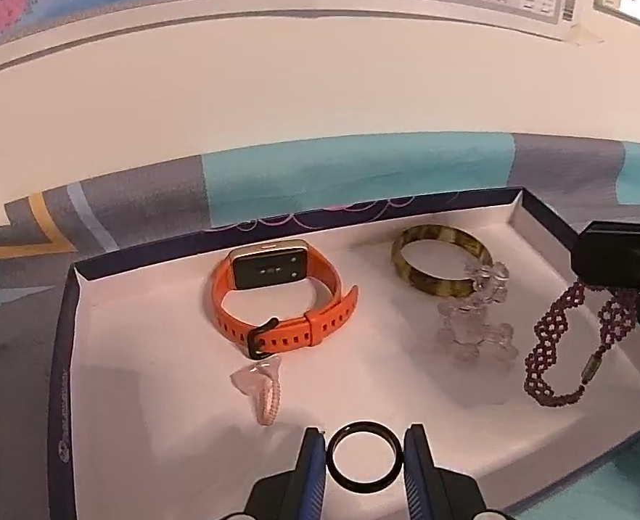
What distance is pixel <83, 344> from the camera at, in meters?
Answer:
It's 0.204 meters away.
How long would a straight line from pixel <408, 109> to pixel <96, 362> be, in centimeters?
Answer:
Straight line: 27.5 centimeters.
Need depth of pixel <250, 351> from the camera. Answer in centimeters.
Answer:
20.1 centimeters, roughly.
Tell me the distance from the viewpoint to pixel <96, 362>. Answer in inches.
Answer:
Pixel <96, 362> sits about 7.9 inches away.
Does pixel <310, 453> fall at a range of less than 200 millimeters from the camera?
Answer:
yes
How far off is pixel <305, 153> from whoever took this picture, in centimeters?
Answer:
Close to 30.7 centimeters.
